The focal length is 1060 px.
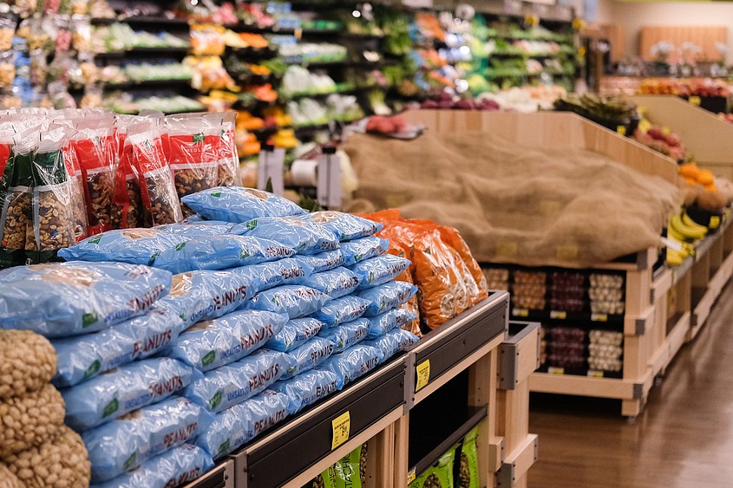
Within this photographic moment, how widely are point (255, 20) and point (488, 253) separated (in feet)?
12.1

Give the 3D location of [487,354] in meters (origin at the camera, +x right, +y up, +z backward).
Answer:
(0.34, -0.31, -2.99)

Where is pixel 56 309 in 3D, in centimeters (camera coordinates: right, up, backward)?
(-41, -9, -138)

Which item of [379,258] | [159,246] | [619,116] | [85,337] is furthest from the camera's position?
[619,116]

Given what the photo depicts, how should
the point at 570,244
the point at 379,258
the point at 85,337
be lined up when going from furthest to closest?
the point at 570,244
the point at 379,258
the point at 85,337

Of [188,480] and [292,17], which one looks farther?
[292,17]

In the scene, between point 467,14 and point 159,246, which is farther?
point 467,14

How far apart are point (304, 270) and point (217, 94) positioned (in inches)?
229

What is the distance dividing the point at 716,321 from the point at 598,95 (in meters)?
2.14

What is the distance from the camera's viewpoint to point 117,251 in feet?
5.71

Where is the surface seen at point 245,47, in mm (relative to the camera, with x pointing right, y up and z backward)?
(-916, 1485, -7935)

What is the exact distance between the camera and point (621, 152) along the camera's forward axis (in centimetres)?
610

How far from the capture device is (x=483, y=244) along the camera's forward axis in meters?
5.20

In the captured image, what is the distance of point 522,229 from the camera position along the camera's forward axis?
5.29 metres

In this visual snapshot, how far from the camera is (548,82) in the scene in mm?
15559

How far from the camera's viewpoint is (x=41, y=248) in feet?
6.02

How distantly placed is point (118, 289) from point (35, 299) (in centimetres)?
13

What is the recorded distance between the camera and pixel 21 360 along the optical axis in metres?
1.26

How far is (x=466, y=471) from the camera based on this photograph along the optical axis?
116 inches

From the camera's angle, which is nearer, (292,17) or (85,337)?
(85,337)

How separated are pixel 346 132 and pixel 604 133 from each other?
1583 mm

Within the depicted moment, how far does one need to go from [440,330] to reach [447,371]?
0.10 metres

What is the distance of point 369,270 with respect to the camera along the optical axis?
225 cm
